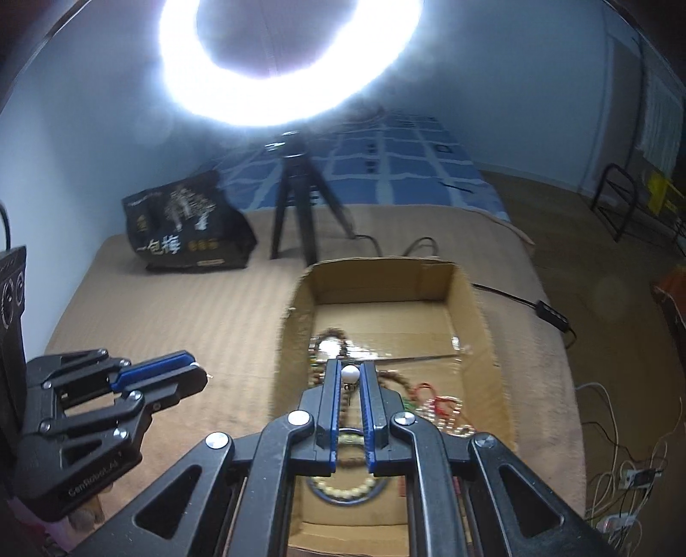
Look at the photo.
Operator: Give an estimate of the distance between the spot at column 433, row 91 and the spot at column 172, row 379.
1) 28.8 inches
2) 62.6 inches
Robot: 2)
Operator: Which one is more distant from the lens: the spot at column 409, row 447 or the spot at column 433, row 91?
1) the spot at column 409, row 447
2) the spot at column 433, row 91
Robot: 2)
Operator: Would you say the spot at column 553, row 388 sits under 20 inches away from the camera?
1) No
2) Yes
Robot: 2)
Operator: Report the depth value at the spot at column 172, row 379.
1) 19.7 inches
2) 9.6 inches
3) 40.6 inches
4) 4.7 inches
Robot: 4)
Operator: What's the distance between the spot at column 417, row 358 and the spot at column 385, row 409?
1) 12.5 inches
2) 22.3 inches
3) 39.5 inches
4) 7.1 inches
Robot: 4)
